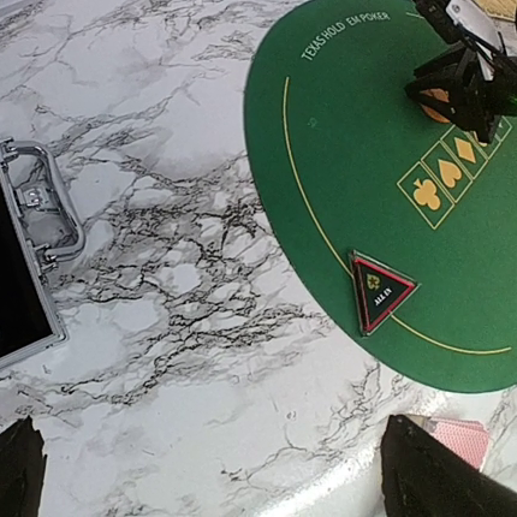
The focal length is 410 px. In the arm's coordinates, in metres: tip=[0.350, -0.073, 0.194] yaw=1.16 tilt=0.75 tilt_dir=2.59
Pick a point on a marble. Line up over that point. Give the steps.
Marble: at (203, 391)
Going straight down, the gripper lands at: (176, 393)
Error right in the picture ≈ 0.019 m
Error up in the picture ≈ 0.002 m
Picture right, in the arm's axes = (cos(yaw), sin(yaw)) = (cos(1.16), sin(1.16)) = (0.399, 0.917)
Picture up, in the arm's axes = (-sin(yaw), cos(yaw)) = (-0.917, 0.399)
Move = error right × picture right + error up × picture up = 0.019 × (0.399, 0.917) + 0.002 × (-0.917, 0.399) = (0.006, 0.018) m
Goal = tip + move = (0.350, -0.073) + (0.006, 0.018) = (0.356, -0.055) m
Distance to move = √(0.006² + 0.018²) = 0.019 m
Lined up to begin with (within 0.02 m)? 0.019 < 0.02, so yes
